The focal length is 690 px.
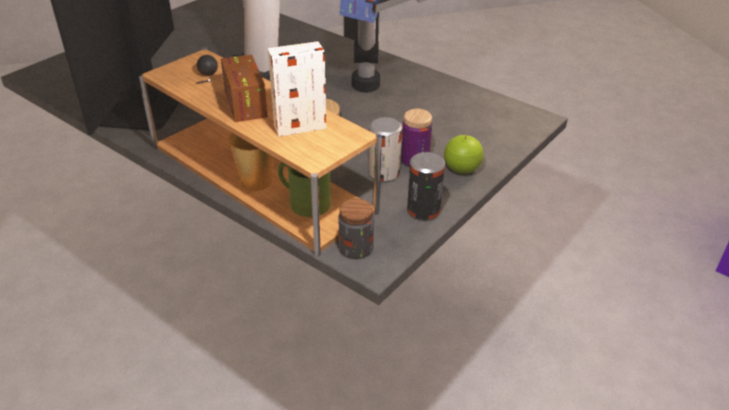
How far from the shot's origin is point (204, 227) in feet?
7.891

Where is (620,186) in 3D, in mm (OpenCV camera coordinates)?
(967, -70, 2617)

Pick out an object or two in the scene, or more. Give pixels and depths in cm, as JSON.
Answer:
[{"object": "jar", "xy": [355, 228], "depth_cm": 122.2}, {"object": "can", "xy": [426, 185], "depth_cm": 130.1}, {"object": "cup", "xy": [252, 164], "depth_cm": 135.4}, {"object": "ball", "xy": [207, 65], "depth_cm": 140.0}]

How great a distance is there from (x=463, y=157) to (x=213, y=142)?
1.814ft

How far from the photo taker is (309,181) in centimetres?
129.2

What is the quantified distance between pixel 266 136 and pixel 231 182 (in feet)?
0.691

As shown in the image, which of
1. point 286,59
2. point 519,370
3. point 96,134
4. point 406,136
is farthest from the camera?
point 519,370

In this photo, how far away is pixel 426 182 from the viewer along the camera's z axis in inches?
51.07

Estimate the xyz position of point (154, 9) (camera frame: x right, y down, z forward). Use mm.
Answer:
(-513, -478, 1700)

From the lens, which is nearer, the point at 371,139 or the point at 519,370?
the point at 371,139

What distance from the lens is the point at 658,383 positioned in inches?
75.36

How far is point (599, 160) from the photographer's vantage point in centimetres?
274.9

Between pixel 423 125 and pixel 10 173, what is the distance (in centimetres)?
189.4

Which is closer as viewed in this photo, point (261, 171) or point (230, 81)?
point (230, 81)

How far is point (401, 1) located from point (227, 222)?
1300mm

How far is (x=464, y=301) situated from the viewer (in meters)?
2.147

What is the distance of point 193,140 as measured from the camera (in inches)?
60.93

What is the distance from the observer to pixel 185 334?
2.031 meters
